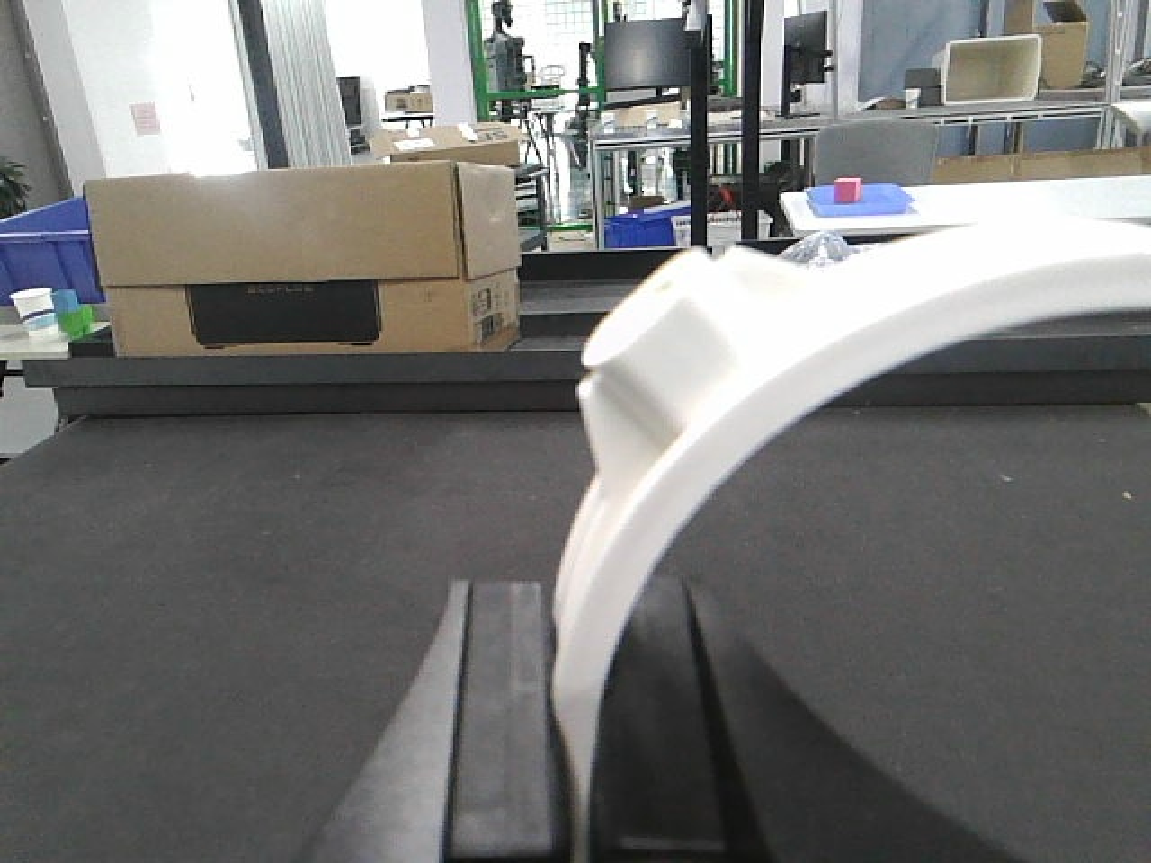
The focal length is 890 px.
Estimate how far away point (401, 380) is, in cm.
103.8
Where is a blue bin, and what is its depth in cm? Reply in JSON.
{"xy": [38, 265], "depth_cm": 168.4}
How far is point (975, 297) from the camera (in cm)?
7.7
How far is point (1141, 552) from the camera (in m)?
0.681
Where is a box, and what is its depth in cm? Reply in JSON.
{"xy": [365, 259], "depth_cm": 101.9}
